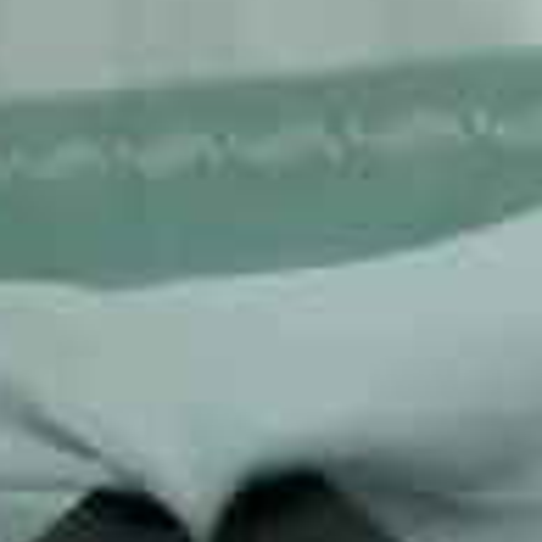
1. i need the depth for pixel column 438, row 164
Measure in millimeters.
371
2. depth of pixel column 97, row 103
Measure in millimeters.
398
3. Tell me the distance from the viewpoint to pixel column 405, row 75. Measure in millimeters.
373
4. which one closer to camera, pixel column 293, row 25 or pixel column 170, row 522?
pixel column 170, row 522
5. Could you tell me how far apart pixel column 97, row 103 and pixel column 293, row 25 really are in millimeters?
67
